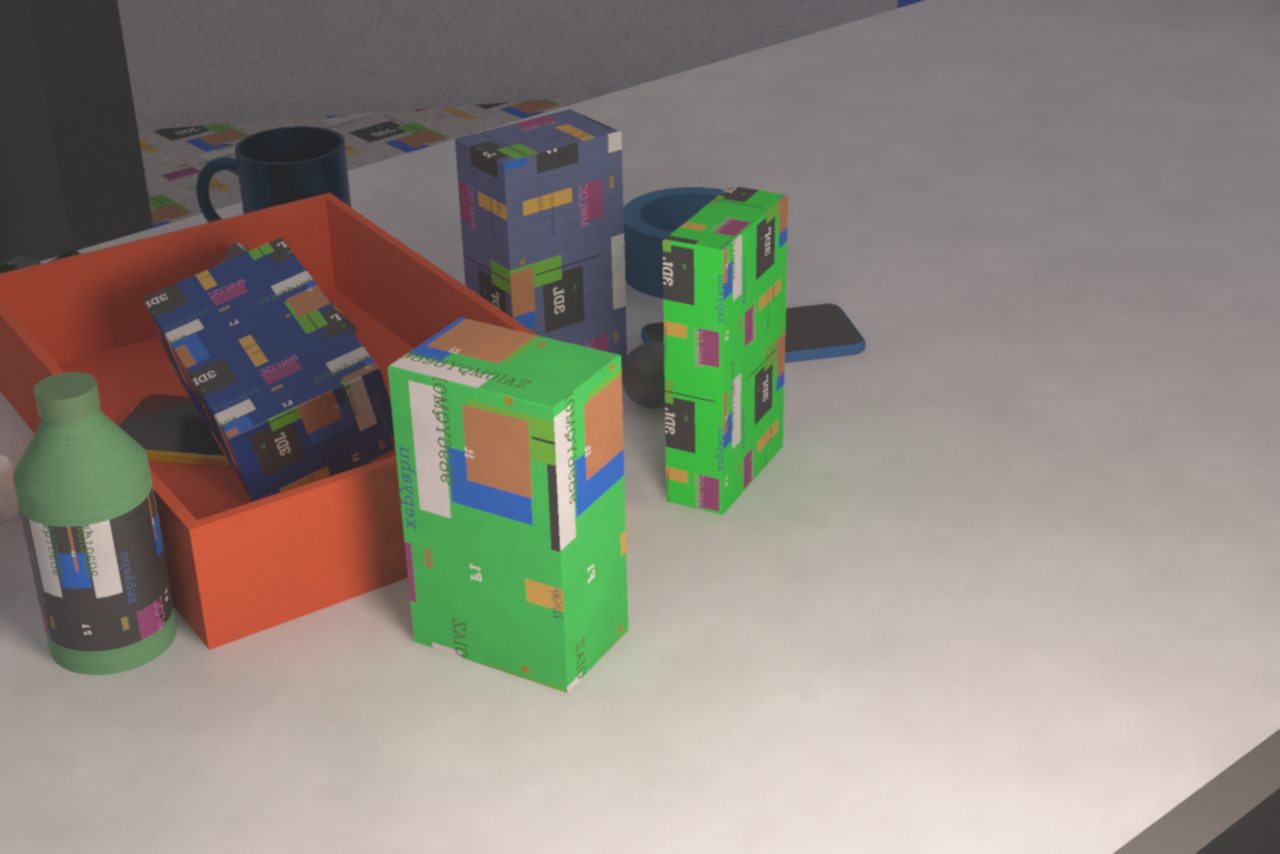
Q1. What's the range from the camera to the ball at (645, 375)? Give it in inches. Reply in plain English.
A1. Close to 46.2 in.

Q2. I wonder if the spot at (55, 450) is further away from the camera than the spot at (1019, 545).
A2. No

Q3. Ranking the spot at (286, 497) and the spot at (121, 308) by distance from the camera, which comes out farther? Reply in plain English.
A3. That would be the spot at (121, 308).

